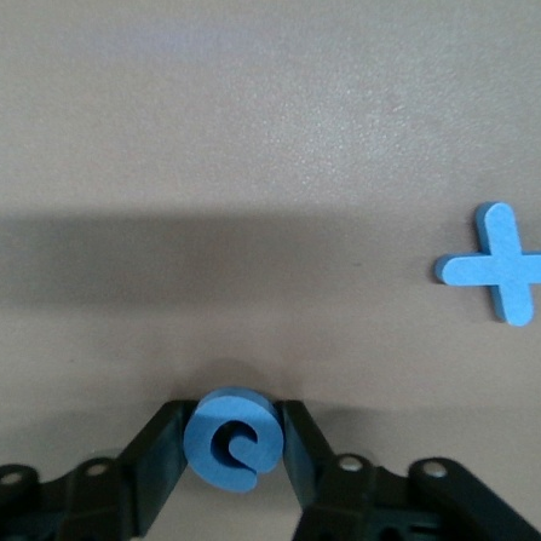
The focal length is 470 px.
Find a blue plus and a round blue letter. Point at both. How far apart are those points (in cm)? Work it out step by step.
Blue plus: pixel (504, 265), depth ≈ 13.8 cm
Round blue letter: pixel (234, 441), depth ≈ 14.4 cm
Offset in the image plane ≈ 9.7 cm
Depth offset = 14.4 - 13.8 = 0.6 cm
Straight-line distance = √(offset in the image plane² + depth offset²) = √(9.7² + 0.6²) = 9.7 cm
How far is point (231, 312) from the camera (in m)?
0.146
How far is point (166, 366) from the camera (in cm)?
14.9
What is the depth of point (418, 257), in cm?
14.4
